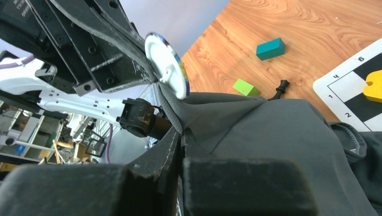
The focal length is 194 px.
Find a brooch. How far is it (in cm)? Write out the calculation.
Position in the image: (167, 67)
Edges: (150, 32), (184, 98)
Size in pixels = sqrt((184 - 150)^2 + (98 - 32)^2) = 74 px
Actual size: about 4.1 cm
Distance = focal length * actual size / size in pixels = 194 * 4.1 / 74 = 10.7 cm
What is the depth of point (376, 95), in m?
0.24
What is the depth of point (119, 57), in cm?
14.7
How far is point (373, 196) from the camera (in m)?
0.21
